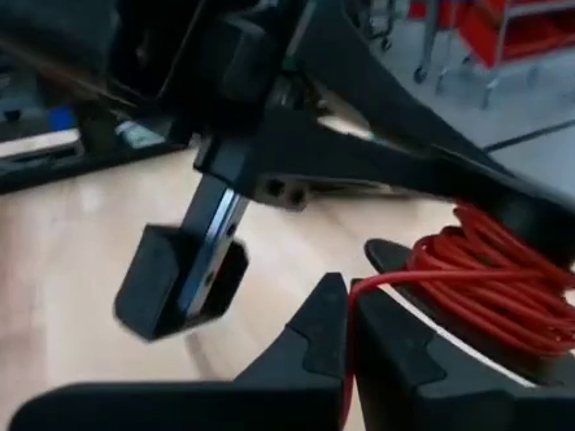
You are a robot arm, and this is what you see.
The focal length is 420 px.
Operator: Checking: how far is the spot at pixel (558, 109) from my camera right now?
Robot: ~266.7 centimetres.
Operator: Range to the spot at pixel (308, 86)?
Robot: ~13.6 centimetres.
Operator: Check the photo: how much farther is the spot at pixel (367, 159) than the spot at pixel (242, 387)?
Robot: ~9.3 centimetres.
